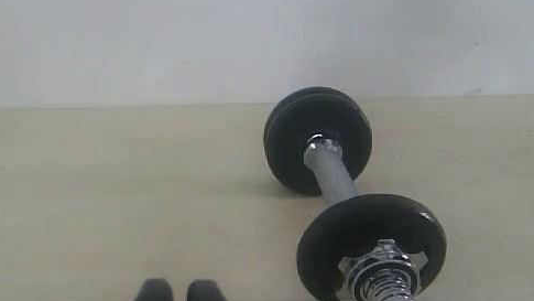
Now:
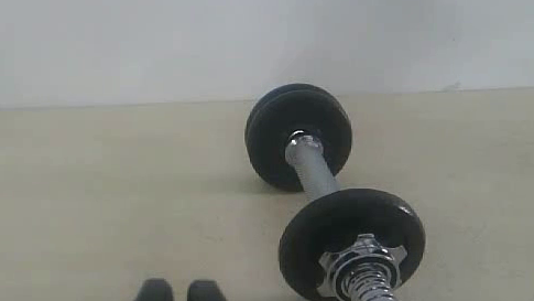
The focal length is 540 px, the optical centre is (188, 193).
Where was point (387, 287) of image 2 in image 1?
[407, 293]
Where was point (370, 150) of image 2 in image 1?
[390, 155]
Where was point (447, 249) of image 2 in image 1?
[468, 256]
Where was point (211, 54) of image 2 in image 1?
[230, 57]
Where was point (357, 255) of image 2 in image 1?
[377, 260]
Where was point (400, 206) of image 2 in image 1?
[421, 212]
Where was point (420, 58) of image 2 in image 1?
[441, 63]
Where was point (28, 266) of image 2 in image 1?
[45, 265]
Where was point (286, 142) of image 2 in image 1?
[305, 146]
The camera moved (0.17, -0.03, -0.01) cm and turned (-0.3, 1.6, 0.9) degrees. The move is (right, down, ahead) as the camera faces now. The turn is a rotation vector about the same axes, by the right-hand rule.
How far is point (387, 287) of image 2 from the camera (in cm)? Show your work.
Same point in image 1: (407, 293)
Lens distortion: small
Corrected for the turn = (407, 293) rotated by (0.3, -1.6, -0.9) degrees = (391, 286)
Disparity in x = 391 - 387 = 4 px, too small to triangulate
Depth by eye ≈ 26.8 cm
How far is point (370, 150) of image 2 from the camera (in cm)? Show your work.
Same point in image 1: (390, 155)
Lens distortion: small
Corrected for the turn = (390, 155) rotated by (0.3, -1.6, -0.9) degrees = (372, 150)
Disparity in x = 372 - 370 = 2 px, too small to triangulate
Depth by eye ≈ 47.9 cm
